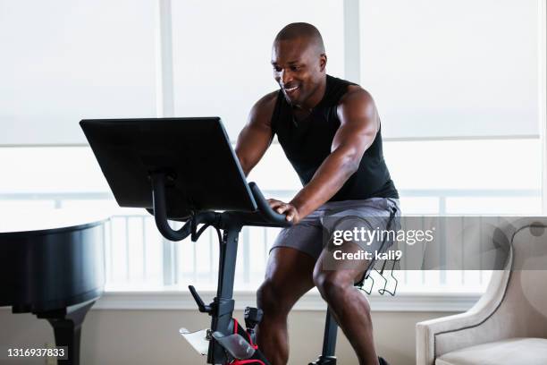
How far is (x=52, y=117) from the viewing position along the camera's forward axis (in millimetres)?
3922

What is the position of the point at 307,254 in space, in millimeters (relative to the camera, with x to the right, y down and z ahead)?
(120, 258, 2629)

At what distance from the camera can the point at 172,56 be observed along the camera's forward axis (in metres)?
3.86

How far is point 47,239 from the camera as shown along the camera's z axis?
304cm

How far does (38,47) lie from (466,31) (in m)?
2.28

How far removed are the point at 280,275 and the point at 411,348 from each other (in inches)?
54.1

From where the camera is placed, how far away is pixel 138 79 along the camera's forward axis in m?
3.87

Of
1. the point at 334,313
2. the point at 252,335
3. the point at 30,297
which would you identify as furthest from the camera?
the point at 30,297

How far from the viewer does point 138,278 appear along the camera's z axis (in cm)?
766

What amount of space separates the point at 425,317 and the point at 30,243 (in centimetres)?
192

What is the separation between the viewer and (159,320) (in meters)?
3.83

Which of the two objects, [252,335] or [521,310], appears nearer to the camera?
[252,335]

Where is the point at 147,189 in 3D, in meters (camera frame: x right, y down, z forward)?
(-0.32, 0.02, 1.89)

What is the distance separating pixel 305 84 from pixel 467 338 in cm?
130

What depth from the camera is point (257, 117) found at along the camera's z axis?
8.87ft

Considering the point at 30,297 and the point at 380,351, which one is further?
the point at 380,351

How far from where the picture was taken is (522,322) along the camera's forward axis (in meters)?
3.08

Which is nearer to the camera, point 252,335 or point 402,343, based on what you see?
point 252,335

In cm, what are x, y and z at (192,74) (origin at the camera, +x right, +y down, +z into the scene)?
(-43, -58, 393)

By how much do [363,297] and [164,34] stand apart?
1992mm

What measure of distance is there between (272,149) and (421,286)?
24.2 feet

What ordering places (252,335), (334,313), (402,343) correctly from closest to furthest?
(252,335)
(334,313)
(402,343)

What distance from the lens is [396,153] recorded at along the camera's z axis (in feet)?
34.3
